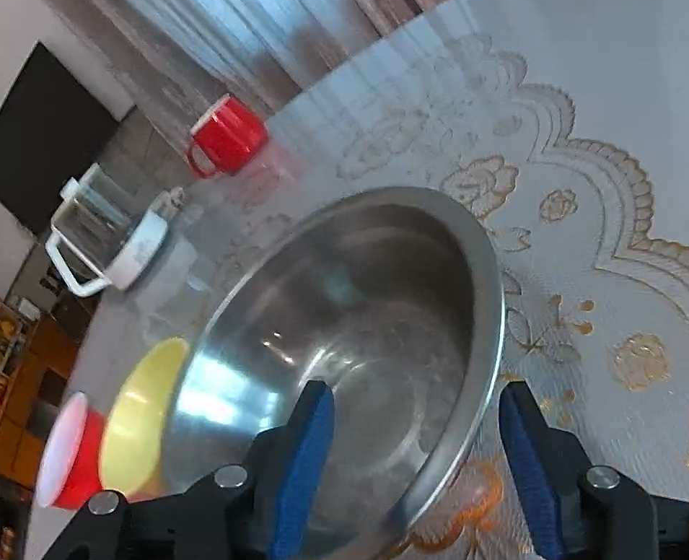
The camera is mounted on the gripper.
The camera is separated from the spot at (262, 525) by 7.0 cm.
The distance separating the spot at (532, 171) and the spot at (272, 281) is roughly 14.6 cm.
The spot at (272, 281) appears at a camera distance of 21.5 cm.
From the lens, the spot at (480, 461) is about 14.3 cm away.
